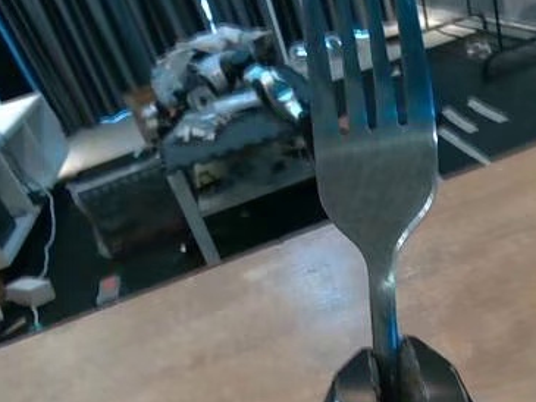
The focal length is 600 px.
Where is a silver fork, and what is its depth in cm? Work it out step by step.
Location: (378, 163)
Edge pixels: (316, 161), (436, 151)
Size in the image = sqrt((436 - 316)^2 + (161 - 151)^2) = 120 px
True size ≈ 2.4 cm
Distance = focal length * true size / size in the image = 600 * 2.4 / 120 = 12.0 cm
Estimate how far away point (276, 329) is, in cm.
41.0
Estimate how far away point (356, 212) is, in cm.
11.9
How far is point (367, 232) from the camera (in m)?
0.117
